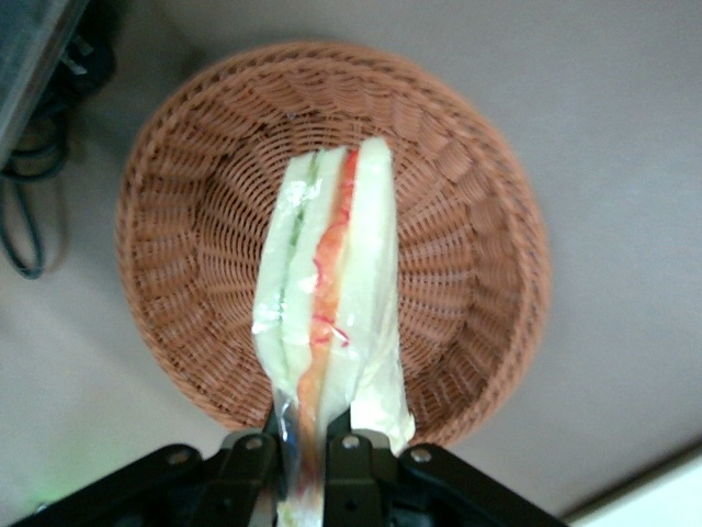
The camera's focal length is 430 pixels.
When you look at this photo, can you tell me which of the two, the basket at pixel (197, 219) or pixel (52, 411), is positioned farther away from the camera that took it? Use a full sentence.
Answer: In this photo, of the basket at pixel (197, 219) and pixel (52, 411), the more distant one is pixel (52, 411).
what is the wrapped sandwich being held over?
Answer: a brown woven basket
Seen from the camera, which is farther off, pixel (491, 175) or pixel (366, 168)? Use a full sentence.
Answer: For pixel (491, 175) versus pixel (366, 168), the deeper object is pixel (491, 175).
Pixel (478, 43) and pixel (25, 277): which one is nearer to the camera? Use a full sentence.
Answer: Pixel (478, 43) and pixel (25, 277) differ in depth, and the closer of them is pixel (478, 43).
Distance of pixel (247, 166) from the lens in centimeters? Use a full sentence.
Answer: The distance between the lens and pixel (247, 166) is 30.5 cm.
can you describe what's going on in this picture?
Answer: a black gripper at the bottom edge is holding a sandwich in clear wrapping, with white bread and red and green layers showing. behind it is a brown woven basket on a pale grey surface. there's a dark cable over at the upper left.
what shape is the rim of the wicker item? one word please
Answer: round
